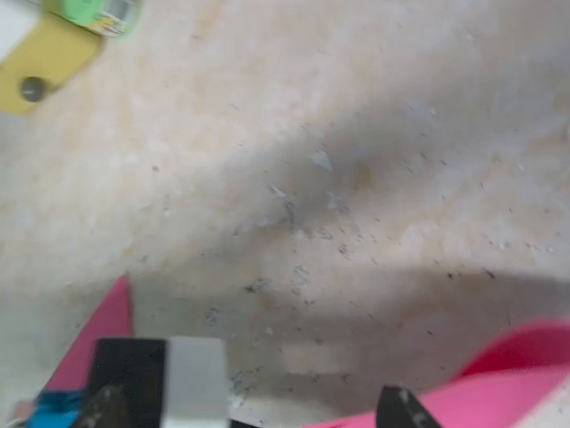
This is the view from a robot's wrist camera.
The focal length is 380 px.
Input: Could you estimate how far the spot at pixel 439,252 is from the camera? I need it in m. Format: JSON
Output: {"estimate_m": 0.240}
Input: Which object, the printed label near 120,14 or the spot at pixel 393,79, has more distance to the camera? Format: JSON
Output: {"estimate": "printed label near 120,14"}
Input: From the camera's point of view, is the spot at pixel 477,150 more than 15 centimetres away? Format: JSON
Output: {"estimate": true}
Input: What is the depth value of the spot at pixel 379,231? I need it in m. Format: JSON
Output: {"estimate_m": 0.257}
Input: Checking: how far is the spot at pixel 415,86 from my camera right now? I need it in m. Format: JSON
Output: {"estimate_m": 0.251}
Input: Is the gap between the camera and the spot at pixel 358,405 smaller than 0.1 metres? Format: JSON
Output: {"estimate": false}
